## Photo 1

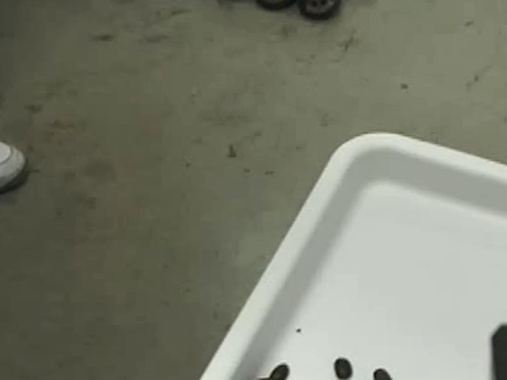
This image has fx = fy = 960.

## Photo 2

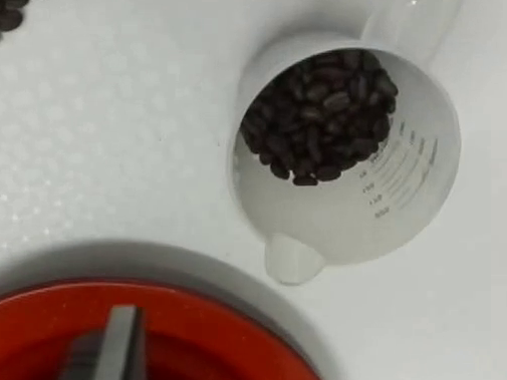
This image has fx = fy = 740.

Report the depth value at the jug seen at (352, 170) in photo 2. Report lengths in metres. 0.34
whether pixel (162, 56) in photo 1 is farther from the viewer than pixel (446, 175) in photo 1 Yes.
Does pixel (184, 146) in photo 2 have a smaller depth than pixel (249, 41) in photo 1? Yes.
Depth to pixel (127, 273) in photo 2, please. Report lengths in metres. 0.38
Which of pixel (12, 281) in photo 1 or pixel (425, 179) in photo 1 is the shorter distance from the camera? pixel (425, 179) in photo 1
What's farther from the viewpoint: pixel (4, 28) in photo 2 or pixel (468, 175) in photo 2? pixel (468, 175) in photo 2
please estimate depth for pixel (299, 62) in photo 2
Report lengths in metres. 0.32
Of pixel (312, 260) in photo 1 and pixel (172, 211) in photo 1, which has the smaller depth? pixel (312, 260) in photo 1
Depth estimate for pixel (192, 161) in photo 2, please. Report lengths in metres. 0.36
